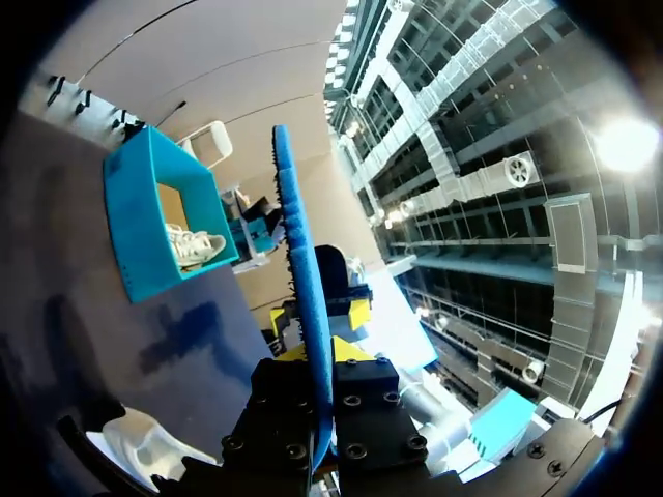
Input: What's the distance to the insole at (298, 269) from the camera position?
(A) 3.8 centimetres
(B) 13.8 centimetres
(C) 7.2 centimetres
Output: (C)
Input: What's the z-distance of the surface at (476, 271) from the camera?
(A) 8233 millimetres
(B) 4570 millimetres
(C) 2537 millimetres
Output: (B)
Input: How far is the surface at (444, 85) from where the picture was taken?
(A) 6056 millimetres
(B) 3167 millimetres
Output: (B)
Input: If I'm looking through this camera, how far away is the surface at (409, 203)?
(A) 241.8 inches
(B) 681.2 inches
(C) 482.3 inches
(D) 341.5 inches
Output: (A)
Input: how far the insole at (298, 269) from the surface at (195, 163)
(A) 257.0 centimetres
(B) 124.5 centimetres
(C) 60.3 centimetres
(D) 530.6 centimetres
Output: (C)
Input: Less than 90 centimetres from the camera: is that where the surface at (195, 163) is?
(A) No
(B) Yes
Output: (B)
